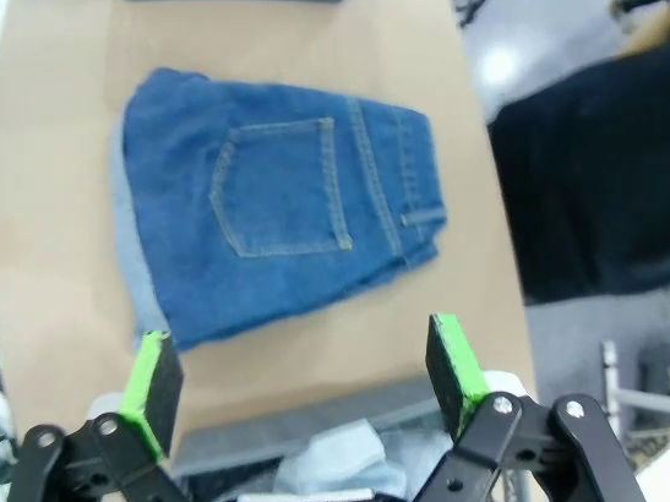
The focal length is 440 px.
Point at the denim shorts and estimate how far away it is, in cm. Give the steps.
Location: (271, 201)
Edges: (254, 85), (296, 314)
Apparent span = sqrt((296 - 254)**2 + (314 - 85)**2) = 233 px
Physical span ~ 21.1 cm
Distance = focal length * physical span / apparent span = 440 * 21.1 / 233 = 39.8 cm
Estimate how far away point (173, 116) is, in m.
0.348
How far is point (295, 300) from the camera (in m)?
0.385
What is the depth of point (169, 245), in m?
0.342
